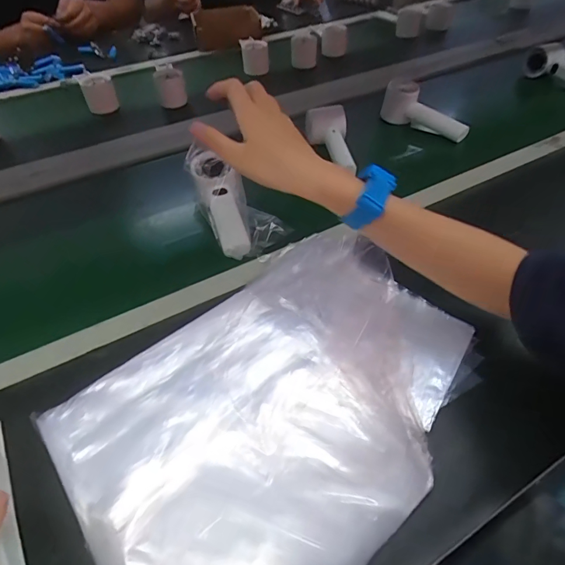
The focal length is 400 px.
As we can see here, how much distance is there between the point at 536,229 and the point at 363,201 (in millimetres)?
337

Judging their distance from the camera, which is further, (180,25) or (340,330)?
(180,25)

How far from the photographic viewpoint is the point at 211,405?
1.076 feet

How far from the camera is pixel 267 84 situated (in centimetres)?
85.7

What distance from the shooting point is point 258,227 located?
1.658ft

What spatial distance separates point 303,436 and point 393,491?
77mm

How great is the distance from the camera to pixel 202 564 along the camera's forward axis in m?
0.27

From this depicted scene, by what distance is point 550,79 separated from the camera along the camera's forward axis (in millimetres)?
810

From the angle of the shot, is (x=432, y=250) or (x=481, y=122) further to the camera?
(x=481, y=122)

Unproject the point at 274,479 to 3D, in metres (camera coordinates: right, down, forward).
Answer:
(-0.006, 0.146, 0.300)

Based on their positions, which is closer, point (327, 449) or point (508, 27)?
point (327, 449)

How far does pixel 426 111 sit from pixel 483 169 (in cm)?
14.6

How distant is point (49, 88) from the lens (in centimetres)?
78.3

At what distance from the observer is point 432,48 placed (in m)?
0.95

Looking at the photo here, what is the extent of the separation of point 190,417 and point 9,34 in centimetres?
111.5

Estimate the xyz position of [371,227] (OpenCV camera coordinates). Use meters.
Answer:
(0.077, -0.048, 0.350)

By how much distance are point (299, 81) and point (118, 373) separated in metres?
0.72

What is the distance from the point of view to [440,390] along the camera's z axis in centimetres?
38.1

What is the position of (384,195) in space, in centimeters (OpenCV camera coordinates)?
(8.4, -7.2, 33.5)

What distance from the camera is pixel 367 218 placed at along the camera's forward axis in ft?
1.13

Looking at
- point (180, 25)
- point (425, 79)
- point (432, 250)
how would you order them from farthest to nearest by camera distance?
point (180, 25), point (425, 79), point (432, 250)

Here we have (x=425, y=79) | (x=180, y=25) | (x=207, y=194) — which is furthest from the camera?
(x=180, y=25)

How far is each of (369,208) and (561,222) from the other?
0.36 m
